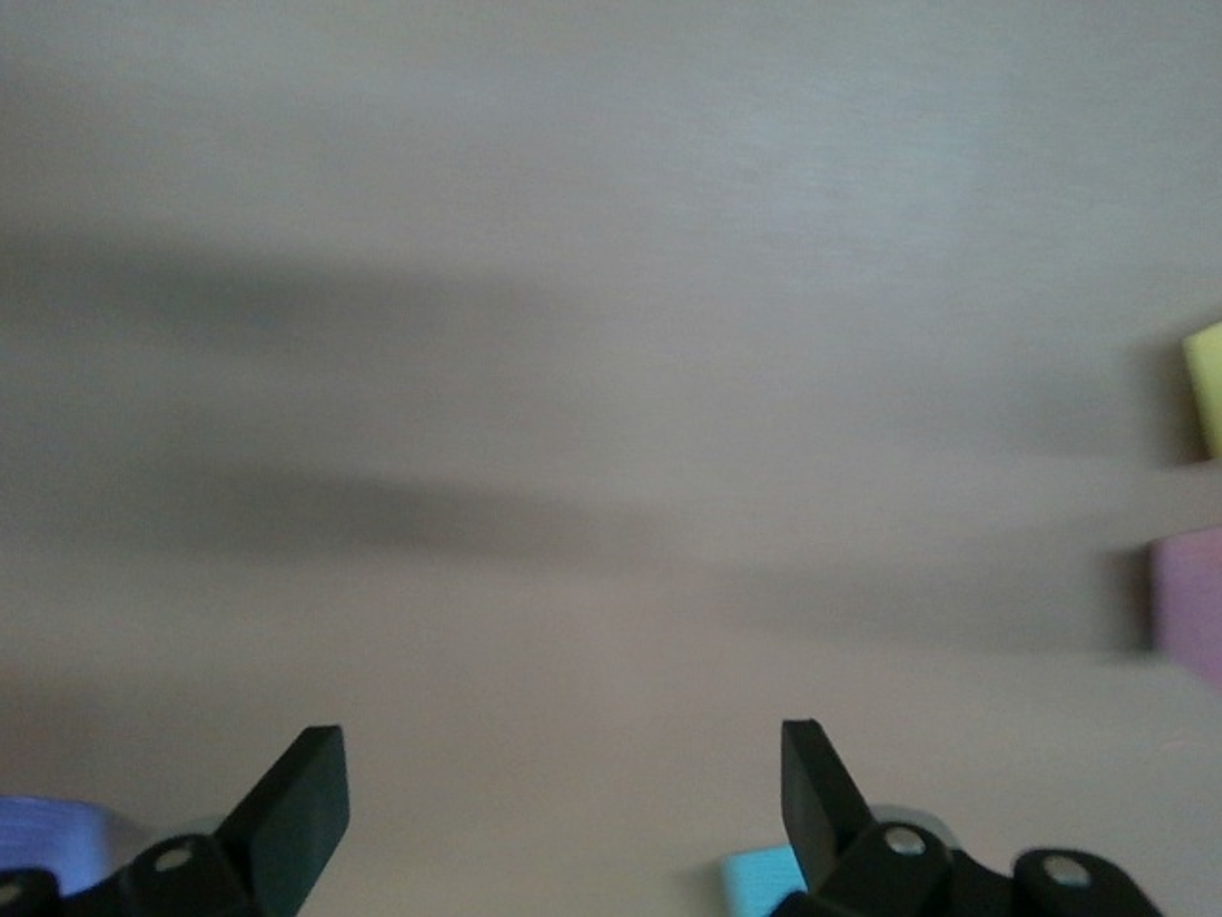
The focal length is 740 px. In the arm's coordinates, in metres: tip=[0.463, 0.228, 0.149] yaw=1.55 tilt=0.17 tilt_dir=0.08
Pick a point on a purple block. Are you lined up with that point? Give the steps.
Purple block: pixel (1186, 558)
Going straight down, the gripper lands at: (578, 501)
Error right in the image ≈ 0.268 m
Error up in the image ≈ -0.032 m
Image right, in the arm's axes = (cos(yaw), sin(yaw)) = (cos(1.55), sin(1.55)) = (0.021, 1.000)
Image up, in the arm's axes = (-sin(yaw), cos(yaw)) = (-1.000, 0.021)
Move = error right × image right + error up × image up = 0.268 × (0.021, 1.000) + (-0.032) × (-1.000, 0.021) = (0.038, 0.267) m
Target = tip + move = (0.463, 0.228) + (0.038, 0.267) = (0.501, 0.495) m
Distance to move = √(0.038² + 0.267²) = 0.270 m
Lined up (within 0.02 m)? 0.270 ≥ 0.02, so no
